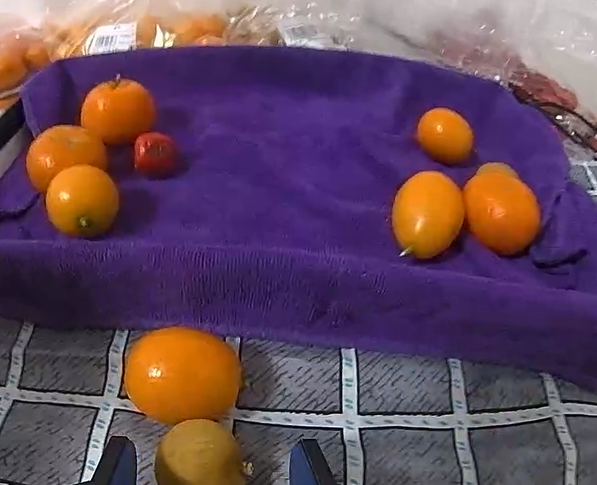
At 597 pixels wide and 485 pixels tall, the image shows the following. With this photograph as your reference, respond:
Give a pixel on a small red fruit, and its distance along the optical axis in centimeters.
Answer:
(155, 153), 20.7 centimeters

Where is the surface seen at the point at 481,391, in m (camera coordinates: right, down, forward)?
(0.071, 0.051, 0.149)

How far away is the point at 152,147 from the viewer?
0.677 feet

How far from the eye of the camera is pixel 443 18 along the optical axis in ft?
0.942

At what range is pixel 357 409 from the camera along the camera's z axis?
142 mm

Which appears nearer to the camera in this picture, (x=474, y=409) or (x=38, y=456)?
(x=38, y=456)

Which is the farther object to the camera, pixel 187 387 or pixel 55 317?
pixel 55 317

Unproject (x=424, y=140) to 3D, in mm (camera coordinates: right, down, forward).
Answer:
(73, -61, 244)

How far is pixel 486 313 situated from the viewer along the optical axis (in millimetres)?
143

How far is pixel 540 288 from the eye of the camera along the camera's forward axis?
142 mm

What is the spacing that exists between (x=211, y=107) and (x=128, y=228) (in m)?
0.121

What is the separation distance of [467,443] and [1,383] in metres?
0.174

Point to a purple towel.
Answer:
[275, 253]

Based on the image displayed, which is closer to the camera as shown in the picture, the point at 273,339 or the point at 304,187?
the point at 273,339

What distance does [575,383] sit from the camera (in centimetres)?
15.0

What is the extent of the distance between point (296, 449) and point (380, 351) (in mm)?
61

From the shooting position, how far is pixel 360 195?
0.215 metres

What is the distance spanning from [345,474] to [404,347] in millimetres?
51

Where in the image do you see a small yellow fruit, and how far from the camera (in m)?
[201,475], 0.103 m

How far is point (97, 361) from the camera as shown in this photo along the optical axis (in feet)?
0.470
